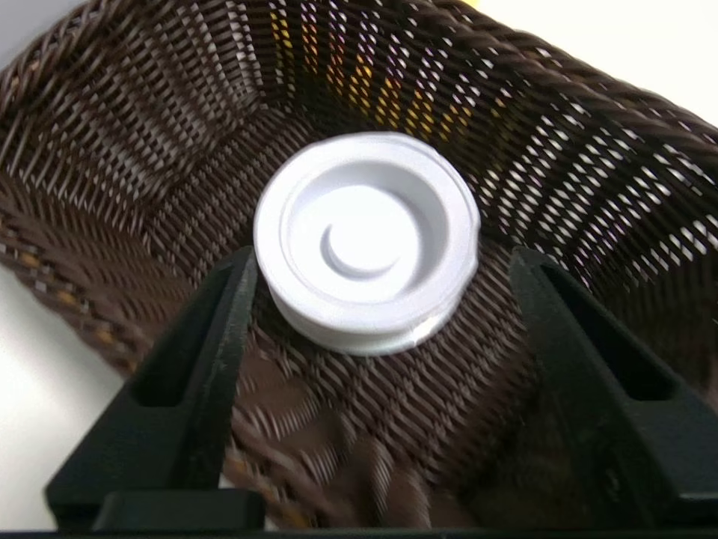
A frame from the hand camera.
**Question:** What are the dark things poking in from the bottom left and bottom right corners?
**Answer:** Black gripper fingers

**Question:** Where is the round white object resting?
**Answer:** Inside the brown woven basket

**Question:** Estimate depth: the spot at (x=241, y=165). Use centimeters.
**Answer:** approximately 29.9 cm

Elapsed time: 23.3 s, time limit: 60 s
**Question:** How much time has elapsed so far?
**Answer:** So far, 23.3 s have elapsed.

**Question:** What depth does the camera see the basket at (x=649, y=224) at, in centimeters?
**Answer:** approximately 22.6 cm

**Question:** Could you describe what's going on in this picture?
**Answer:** A round white object with a raised rim and a small round bump in its middle sits in a dark brown woven basket. Two black gripper fingers reach in from the lower corners, on either side of the view. The surface around the basket is pale.

